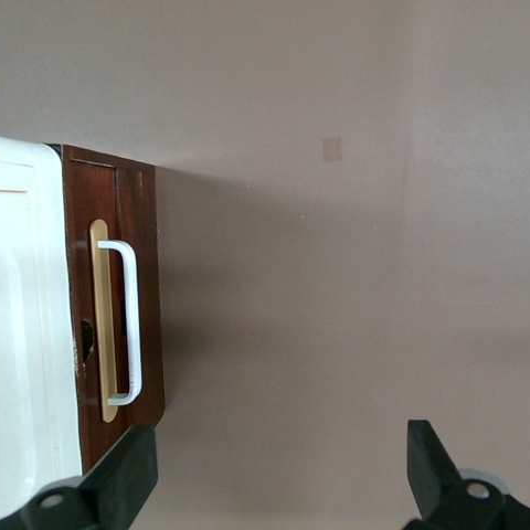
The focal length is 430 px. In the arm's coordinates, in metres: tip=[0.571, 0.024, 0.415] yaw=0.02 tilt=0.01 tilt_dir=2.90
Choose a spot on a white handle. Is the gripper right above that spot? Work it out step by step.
White handle: pixel (126, 251)
Spot straight below the gripper: (303, 259)
Offset right in the image ≈ -0.168 m
Offset up in the image ≈ 0.031 m
Image right, in the arm's axes = (cos(yaw), sin(yaw)) = (cos(0.02), sin(0.02)) = (1.000, 0.020)
Image up, in the arm's axes = (-sin(yaw), cos(yaw)) = (-0.020, 1.000)
Move = offset right × image right + offset up × image up = -0.168 × (1.000, 0.020) + 0.031 × (-0.020, 1.000) = (-0.169, 0.028) m
Target = tip + move = (0.571, 0.024) + (-0.169, 0.028) = (0.402, 0.052) m
Distance to move = √((-0.169)² + 0.028²) = 0.171 m
Lined up (within 0.02 m)? 0.171 ≥ 0.02, so no
